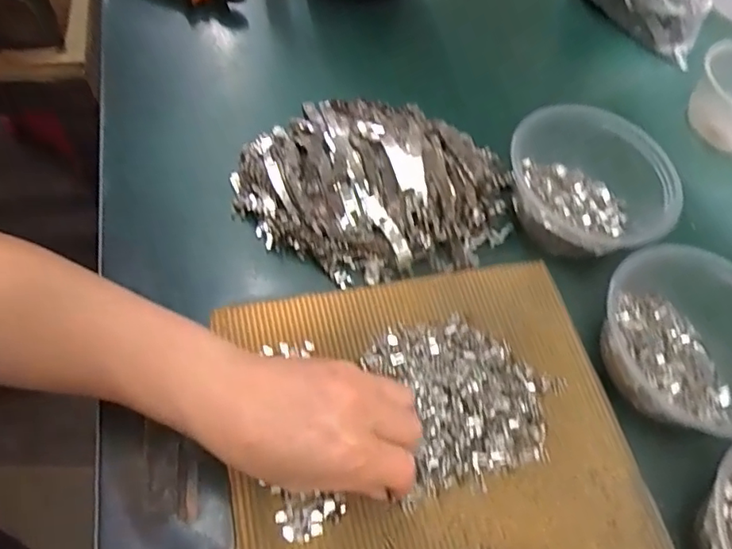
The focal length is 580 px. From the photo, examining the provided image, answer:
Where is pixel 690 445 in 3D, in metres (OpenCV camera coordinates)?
(0.230, 0.121, 0.415)

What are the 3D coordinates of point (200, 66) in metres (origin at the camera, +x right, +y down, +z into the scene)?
(-0.154, -0.194, 0.529)

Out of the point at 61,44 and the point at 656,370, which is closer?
the point at 656,370

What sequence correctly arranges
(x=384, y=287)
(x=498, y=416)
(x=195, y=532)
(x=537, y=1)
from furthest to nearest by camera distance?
(x=537, y=1) > (x=384, y=287) > (x=498, y=416) > (x=195, y=532)

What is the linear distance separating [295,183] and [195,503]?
23.1 centimetres

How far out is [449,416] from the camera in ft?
1.238

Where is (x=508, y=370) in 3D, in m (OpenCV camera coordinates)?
(0.099, 0.067, 0.402)

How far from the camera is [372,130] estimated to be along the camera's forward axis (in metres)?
0.442

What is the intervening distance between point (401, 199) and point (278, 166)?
0.101 m

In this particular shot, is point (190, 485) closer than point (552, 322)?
Yes

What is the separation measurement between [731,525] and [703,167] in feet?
1.484

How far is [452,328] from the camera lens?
416 mm

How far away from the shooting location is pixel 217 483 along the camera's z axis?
1.193ft

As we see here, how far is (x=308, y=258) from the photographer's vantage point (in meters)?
0.437

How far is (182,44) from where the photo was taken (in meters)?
0.546

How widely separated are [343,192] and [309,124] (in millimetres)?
60

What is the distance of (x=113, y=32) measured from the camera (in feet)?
1.817

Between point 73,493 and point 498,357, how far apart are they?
1.258ft

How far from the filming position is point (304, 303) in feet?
1.358

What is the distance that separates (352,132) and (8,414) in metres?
0.921

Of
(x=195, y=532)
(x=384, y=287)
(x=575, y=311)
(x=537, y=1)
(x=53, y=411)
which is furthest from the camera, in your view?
(x=53, y=411)

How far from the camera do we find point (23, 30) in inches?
19.22

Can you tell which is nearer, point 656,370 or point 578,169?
point 656,370
